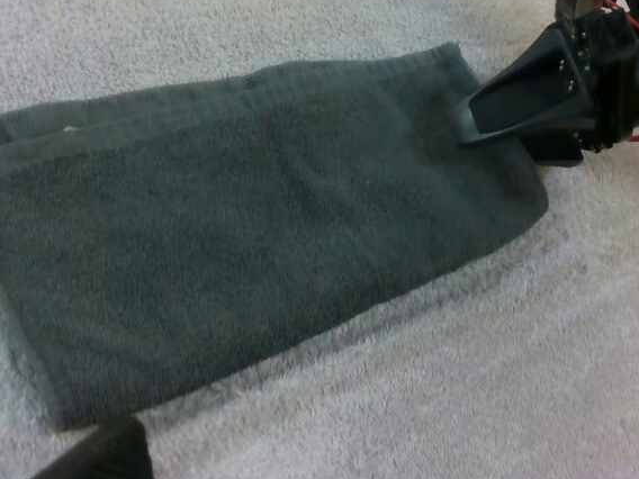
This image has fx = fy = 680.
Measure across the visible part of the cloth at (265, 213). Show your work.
Real size ≈ 13.6 cm
Endpoints: (226, 80), (302, 340)
Apparent size = √((302 - 226)² + (340 - 80)²) = 271 px
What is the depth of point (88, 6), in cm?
32.4
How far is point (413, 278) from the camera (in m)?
0.347
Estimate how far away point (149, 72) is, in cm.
32.6
